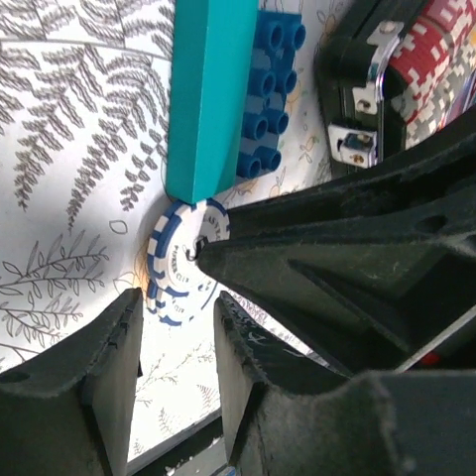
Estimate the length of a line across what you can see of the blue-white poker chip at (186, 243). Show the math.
Actual size ~ 3.9 cm
Edges: (170, 294), (200, 201)
Size in the image = sqrt((200 - 170)**2 + (294 - 201)**2) = 98 px
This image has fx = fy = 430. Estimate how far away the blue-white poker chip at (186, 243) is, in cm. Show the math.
Distance = focal length * actual size / size in the image = 430 * 3.9 / 98 = 17.1 cm
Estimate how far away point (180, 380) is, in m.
0.226
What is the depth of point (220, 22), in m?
0.124
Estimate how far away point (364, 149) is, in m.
0.208
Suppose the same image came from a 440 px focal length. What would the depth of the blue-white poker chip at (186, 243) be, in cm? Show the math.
Distance = focal length * actual size / size in the image = 440 * 3.9 / 98 = 17.5 cm
